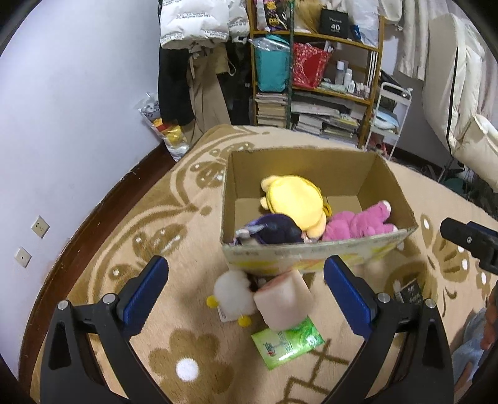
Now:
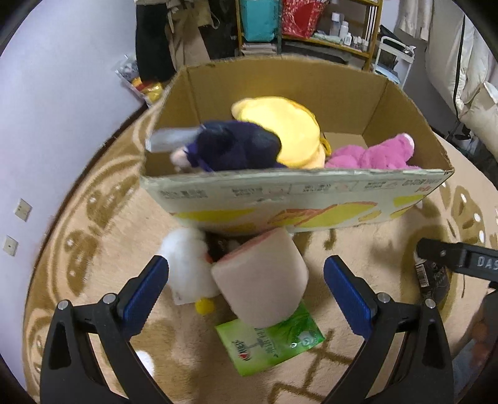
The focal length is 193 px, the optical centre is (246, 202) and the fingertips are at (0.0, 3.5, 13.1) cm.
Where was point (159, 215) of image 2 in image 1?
[207, 260]
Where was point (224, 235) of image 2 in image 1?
[258, 275]
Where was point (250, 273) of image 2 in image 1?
[278, 299]
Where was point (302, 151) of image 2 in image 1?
[311, 220]
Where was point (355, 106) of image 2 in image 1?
[351, 176]
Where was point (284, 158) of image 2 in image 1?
[299, 224]
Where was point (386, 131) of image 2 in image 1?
[374, 193]
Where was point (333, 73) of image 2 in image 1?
[335, 155]
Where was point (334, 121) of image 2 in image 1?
[335, 188]
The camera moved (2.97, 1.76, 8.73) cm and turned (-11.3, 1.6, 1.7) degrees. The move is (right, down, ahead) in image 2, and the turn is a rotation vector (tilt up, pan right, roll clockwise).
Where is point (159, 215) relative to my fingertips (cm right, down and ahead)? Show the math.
Match in image 1: (207, 260)
Lens distortion: too large to triangulate
Depth by eye: about 19.7 cm
Right of the camera: about -9.5 cm
Down from the camera: about 1.4 cm
From the fingertips = (right, down, depth) - fingertips = (-9.5, 1.4, 19.7) - (0.0, 3.5, 13.1) = (-9.5, -2.1, 6.6) cm
If I closed now, would that point be between the fingertips? no
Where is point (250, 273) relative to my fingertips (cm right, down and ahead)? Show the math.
Match in image 1: (278, 299)
Lens distortion: too large to triangulate
Depth by eye: about 10.7 cm
Right of the camera: about 0.3 cm
Down from the camera: about 4.1 cm
From the fingertips = (right, down, depth) - fingertips = (0.3, 4.1, 10.7) - (0.0, 3.5, 13.1) = (0.3, 0.6, -2.4) cm
If I closed now, would that point be between the fingertips? yes
